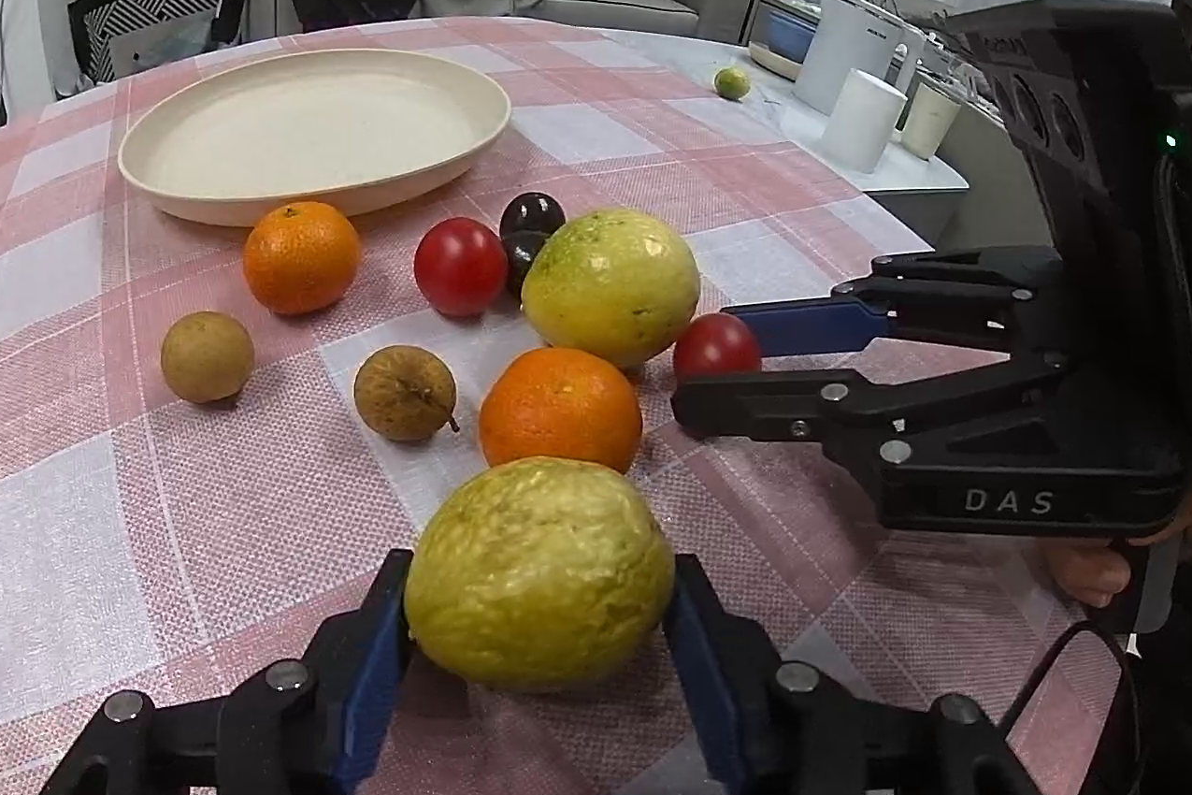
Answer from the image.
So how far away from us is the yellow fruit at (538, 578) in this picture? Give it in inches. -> Roughly 3.7 in
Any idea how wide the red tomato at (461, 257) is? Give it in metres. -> Roughly 0.029 m
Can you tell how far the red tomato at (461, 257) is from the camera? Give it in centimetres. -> Roughly 17.0 cm
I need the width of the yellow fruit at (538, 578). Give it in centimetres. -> Roughly 4.8 cm
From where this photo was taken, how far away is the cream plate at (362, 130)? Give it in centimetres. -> Roughly 26.1 cm
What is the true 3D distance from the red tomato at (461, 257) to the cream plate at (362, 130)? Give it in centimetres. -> Roughly 15.2 cm
